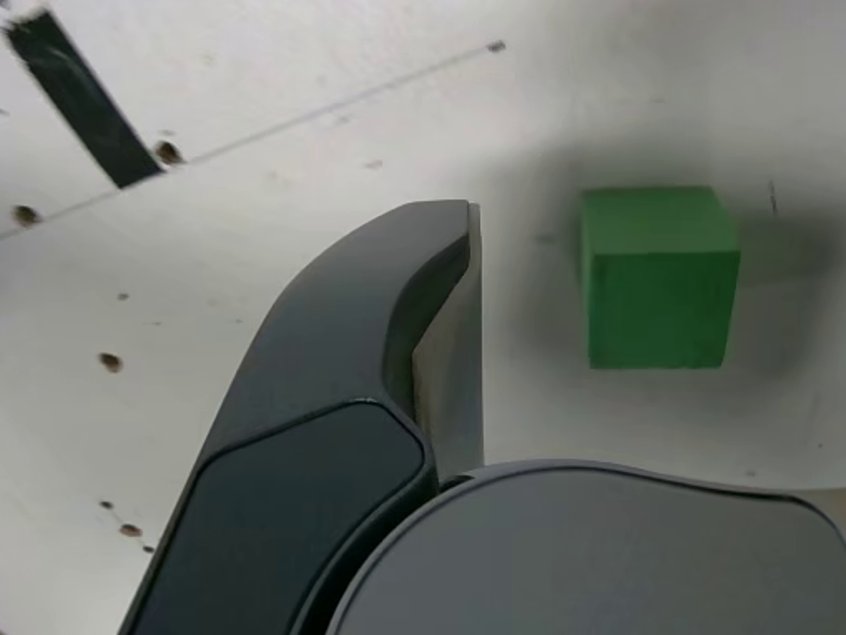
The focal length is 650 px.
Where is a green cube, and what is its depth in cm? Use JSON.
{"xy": [659, 246], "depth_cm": 17.2}
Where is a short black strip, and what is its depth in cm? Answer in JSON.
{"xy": [42, 47], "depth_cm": 19.7}
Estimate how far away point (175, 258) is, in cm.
23.6
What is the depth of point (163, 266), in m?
0.239
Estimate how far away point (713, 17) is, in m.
0.174
